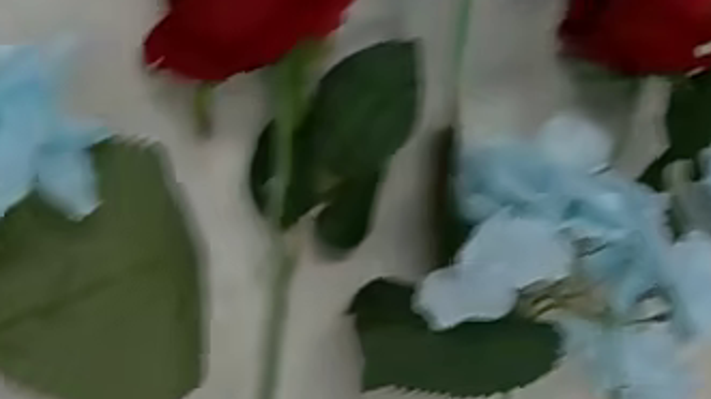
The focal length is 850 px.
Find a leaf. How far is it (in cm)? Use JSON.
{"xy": [119, 309], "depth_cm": 28.0}
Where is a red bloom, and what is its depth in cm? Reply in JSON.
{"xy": [660, 9], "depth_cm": 41.5}
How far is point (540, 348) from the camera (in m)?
0.330
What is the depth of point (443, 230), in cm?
40.4
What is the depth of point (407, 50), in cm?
36.5
